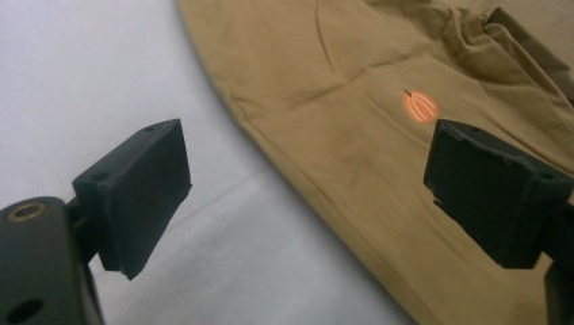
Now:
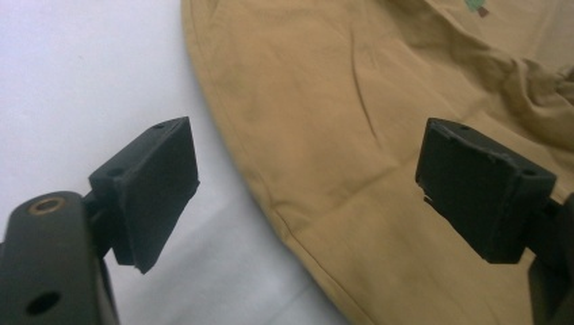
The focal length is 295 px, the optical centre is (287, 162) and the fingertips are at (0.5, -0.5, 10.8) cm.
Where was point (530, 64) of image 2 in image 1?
[462, 11]
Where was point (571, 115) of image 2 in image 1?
[496, 49]
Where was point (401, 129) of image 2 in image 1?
[352, 57]
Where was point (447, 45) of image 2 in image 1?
[399, 2]
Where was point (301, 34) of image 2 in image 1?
out of view
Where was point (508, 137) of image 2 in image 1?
[447, 72]
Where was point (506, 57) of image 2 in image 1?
[445, 7]
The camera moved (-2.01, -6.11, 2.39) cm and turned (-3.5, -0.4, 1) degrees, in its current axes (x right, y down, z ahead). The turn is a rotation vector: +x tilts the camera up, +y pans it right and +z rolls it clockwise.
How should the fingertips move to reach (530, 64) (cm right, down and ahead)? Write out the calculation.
In image 1: (462, 11)
Lens distortion: small
Corrected for the turn = (462, 11) rotated by (3.5, 0.4, -1) degrees = (468, -16)
Shift in y = -16 - 64 = -80 px
Pixels from centre = -16 - 162 = -178 px
Depth = (focal length * move down - pixels from centre * move ahead) / shift = (295 * (-6.11) - (-178) * 2.39) / (-80) = (-1802.45 - (-425.42)) / (-80) = -1377.03 / (-80) = 17.2 cm
Right of the camera: about 14.3 cm
Down from the camera: about -5.8 cm
From the fingertips = (right, down, depth) - fingertips = (14.3, -5.8, 17.2) - (0.5, -0.5, 10.8) = (13.8, -5.3, 6.4) cm
Between the fingers? no
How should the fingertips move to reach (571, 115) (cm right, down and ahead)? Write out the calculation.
In image 1: (496, 49)
Lens distortion: small
Corrected for the turn = (496, 49) rotated by (3.5, 0.4, -1) degrees = (502, 23)
Shift in y = 23 - 115 = -92 px
Pixels from centre = 23 - 162 = -139 px
Depth = (focal length * move down - pixels from centre * move ahead) / shift = (295 * (-6.11) - (-139) * 2.39) / (-92) = (-1802.45 - (-332.21)) / (-92) = -1470.24 / (-92) = 16.0 cm
Right of the camera: about 15.6 cm
Down from the camera: about -2.6 cm
From the fingertips = (right, down, depth) - fingertips = (15.6, -2.6, 16.0) - (0.5, -0.5, 10.8) = (15.1, -2.1, 5.2) cm
Between the fingers? no
